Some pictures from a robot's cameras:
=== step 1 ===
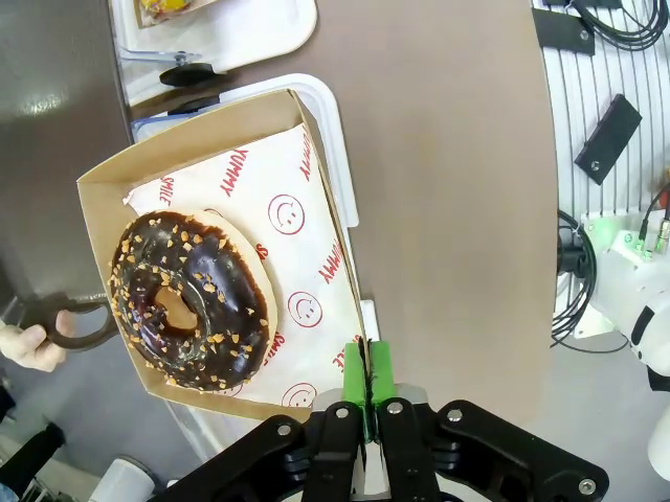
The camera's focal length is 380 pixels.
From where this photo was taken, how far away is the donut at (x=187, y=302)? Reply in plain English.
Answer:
Depth: 150 millimeters.
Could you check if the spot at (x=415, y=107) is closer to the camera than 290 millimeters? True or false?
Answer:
False
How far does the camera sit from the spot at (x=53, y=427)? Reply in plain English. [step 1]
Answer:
The depth is 2382 millimeters.
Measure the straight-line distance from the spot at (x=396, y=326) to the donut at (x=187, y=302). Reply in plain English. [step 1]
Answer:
386 millimeters
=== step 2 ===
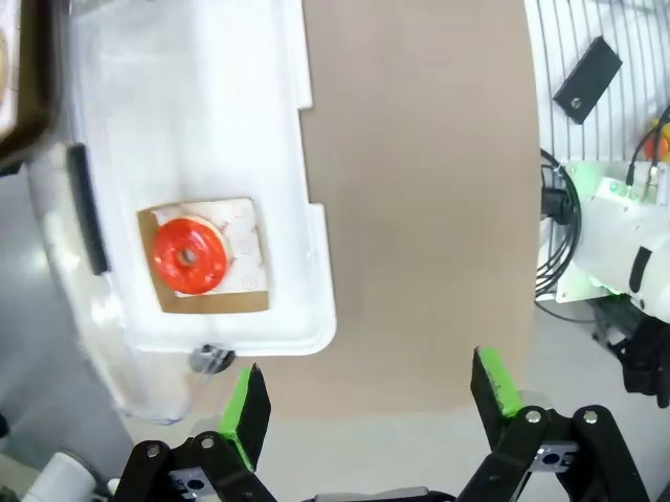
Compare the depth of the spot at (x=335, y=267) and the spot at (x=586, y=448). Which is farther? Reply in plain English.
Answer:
The spot at (x=335, y=267) is the farther one.
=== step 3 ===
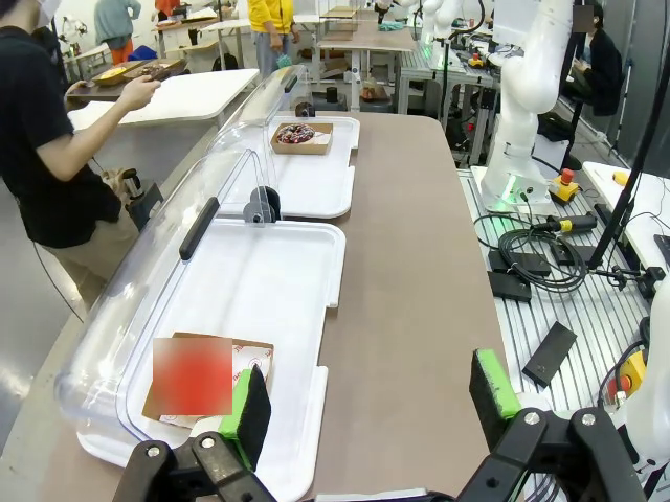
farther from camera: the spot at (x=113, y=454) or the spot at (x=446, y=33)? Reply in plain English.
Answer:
The spot at (x=446, y=33) lies farther out.
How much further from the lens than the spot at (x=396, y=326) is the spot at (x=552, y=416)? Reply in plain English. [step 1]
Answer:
About 955 millimeters.
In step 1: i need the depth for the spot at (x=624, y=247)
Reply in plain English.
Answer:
The spot at (x=624, y=247) sits about 505 millimeters away.
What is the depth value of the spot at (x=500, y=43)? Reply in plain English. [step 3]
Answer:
Its depth is about 2087 millimeters.
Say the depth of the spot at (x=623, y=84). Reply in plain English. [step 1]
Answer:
It's about 444 millimeters away.
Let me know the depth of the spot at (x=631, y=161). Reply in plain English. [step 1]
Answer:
Estimated at 488 millimeters.
